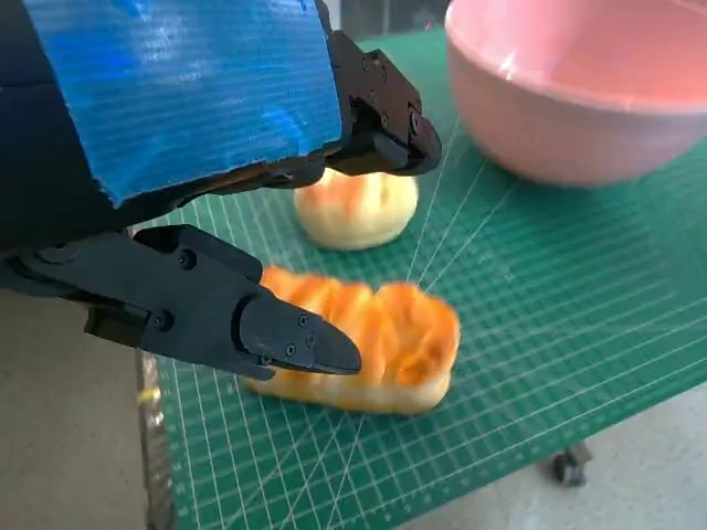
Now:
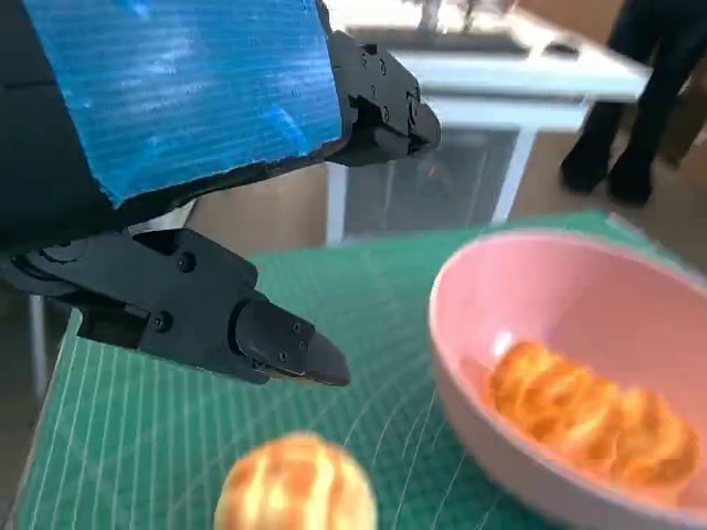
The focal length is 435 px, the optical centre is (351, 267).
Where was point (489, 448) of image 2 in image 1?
[512, 103]
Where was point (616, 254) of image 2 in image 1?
out of view
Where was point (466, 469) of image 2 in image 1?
[490, 173]
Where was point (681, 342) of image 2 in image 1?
[676, 48]
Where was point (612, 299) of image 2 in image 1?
[618, 24]
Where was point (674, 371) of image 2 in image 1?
[667, 75]
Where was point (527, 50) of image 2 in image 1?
out of view
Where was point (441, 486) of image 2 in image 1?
[470, 183]
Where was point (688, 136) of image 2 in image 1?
out of view
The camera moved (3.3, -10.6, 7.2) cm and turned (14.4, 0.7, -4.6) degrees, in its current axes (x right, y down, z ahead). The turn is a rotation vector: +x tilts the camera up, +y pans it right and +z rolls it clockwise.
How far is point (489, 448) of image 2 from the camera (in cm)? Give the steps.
In image 1: (512, 103)
Lens distortion: small
Corrected for the turn = (512, 103) rotated by (-14.4, -0.7, 4.6) degrees = (505, 232)
Disparity in y = 232 - 448 = -216 px
Pixels from centre = 232 - 267 = -35 px
Depth = (focal length * move down - pixels from centre * move ahead) / disparity = (435 * (-10.6) - (-35) * 7.2) / (-216) = (-4611 - (-252)) / (-216) = -4359 / (-216) = 20.2 cm
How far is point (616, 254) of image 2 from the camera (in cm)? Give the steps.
In image 1: out of view, so can't triangulate
Estimated depth ~ 29.6 cm
